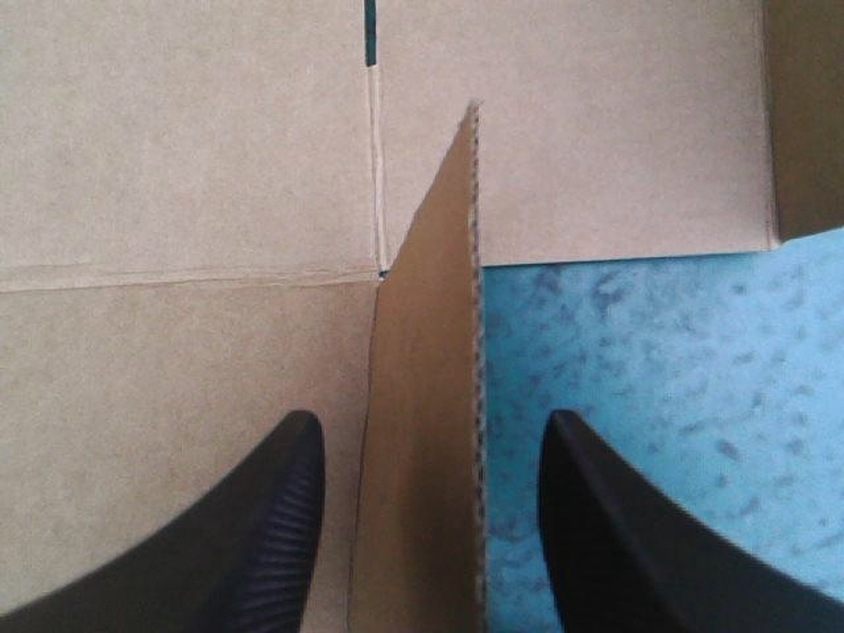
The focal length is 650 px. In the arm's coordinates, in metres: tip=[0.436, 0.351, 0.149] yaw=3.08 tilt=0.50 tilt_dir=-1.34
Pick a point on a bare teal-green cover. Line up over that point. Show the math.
Bare teal-green cover: pixel (660, 358)
Where the gripper would land: (427, 457)
Offset right in the picture ≈ 0.053 m
Offset up in the picture ≈ 0.020 m
Picture right, in the arm's axes = (cos(yaw), sin(yaw)) = (cos(3.08), sin(3.08)) = (-0.998, 0.062)
Picture up, in the arm's axes = (-sin(yaw), cos(yaw)) = (-0.062, -0.998)
Move = offset right × picture right + offset up × picture up = 0.053 × (-0.998, 0.062) + 0.020 × (-0.062, -0.998) = (-0.054, -0.017) m
Target = tip + move = (0.436, 0.351) + (-0.054, -0.017) = (0.382, 0.334) m
Length of the move = √((-0.054)² + (-0.017)²) = 0.057 m
Lined up before the move (within 0.02 m)? 0.057 ≥ 0.02, so no
